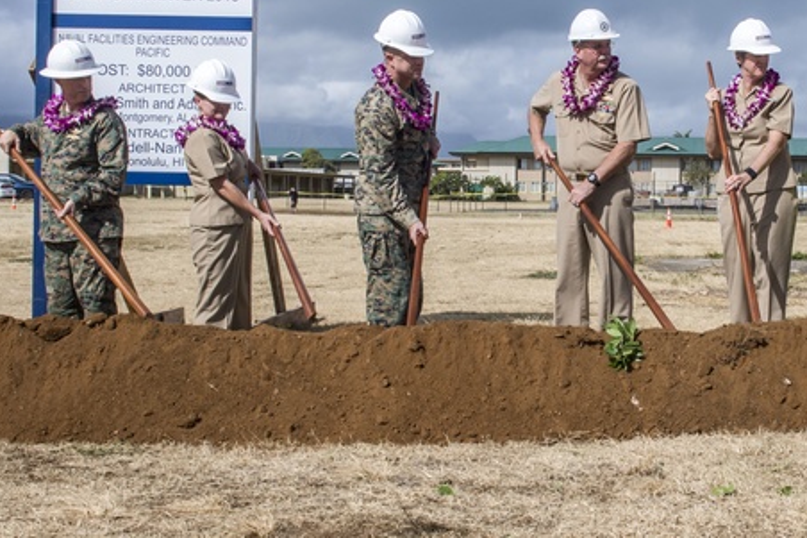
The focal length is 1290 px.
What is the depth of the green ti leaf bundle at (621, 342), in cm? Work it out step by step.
Edges: (623, 318), (623, 372)
Actual size ≈ 24.9 cm
Size in the image = 372 − 318 = 54 px
Depth = focal length × actual size / size in the image = 1290 × 24.9 / 54 = 594.8 cm
